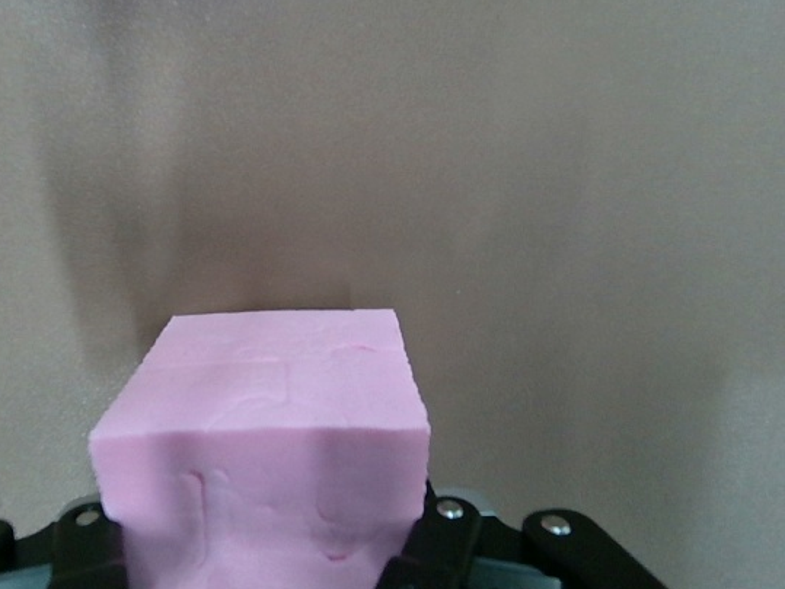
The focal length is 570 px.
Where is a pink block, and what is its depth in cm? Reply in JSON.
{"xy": [258, 452], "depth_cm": 10.0}
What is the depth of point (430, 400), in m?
0.172
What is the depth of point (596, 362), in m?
0.176
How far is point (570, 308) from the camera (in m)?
0.170
